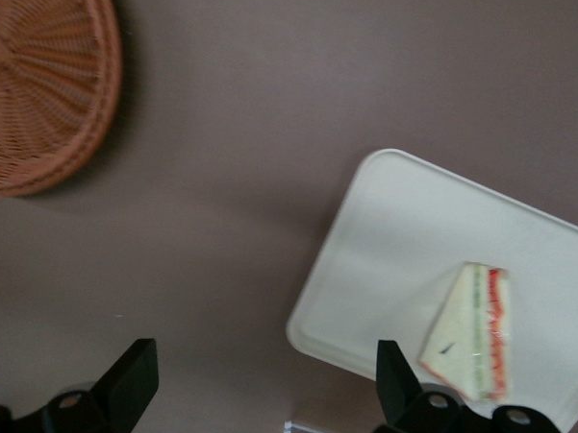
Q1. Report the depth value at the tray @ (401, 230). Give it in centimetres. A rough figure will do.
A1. About 42 centimeters

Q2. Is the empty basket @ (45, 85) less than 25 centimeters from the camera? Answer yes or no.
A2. No

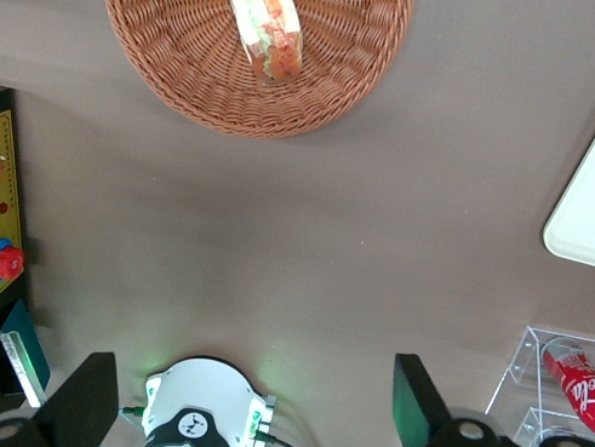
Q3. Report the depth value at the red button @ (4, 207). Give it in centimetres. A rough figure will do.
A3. About 56 centimeters

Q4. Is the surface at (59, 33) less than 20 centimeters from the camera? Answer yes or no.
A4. No

